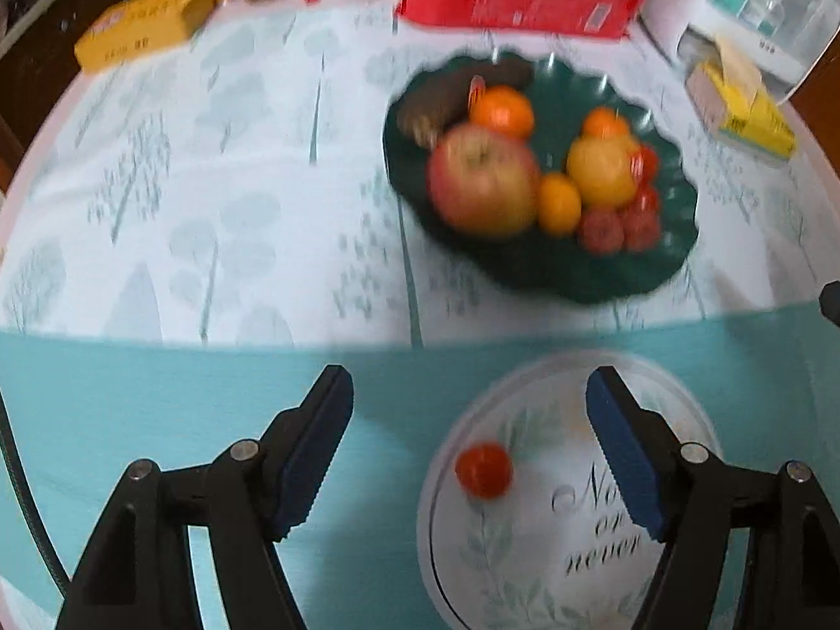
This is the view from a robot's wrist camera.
Question: Now determine: the large apple @ <483, 176> or the dark green fruit plate @ <532, 263>, which is farther from the camera?
Answer: The dark green fruit plate.

Question: Tell me how wide the large apple @ <483, 176> is. Measure in inches.
Answer: 2.4 in.

Question: I want to know how far the yellow box @ <180, 8> is from the camera. Measure in inches.
Answer: 10.8 in.

